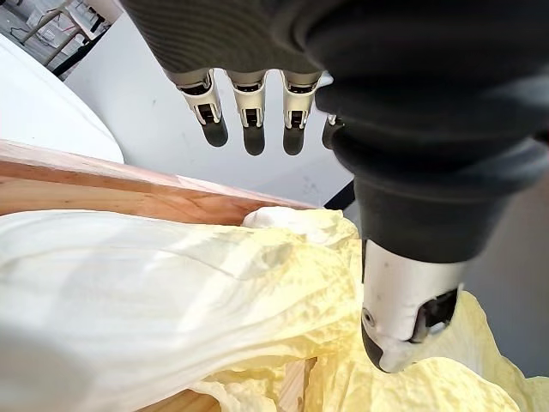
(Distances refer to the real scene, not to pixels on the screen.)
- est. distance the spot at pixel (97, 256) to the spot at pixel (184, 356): 6 cm
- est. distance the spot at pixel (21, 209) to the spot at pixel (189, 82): 9 cm
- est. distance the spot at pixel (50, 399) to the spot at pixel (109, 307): 3 cm
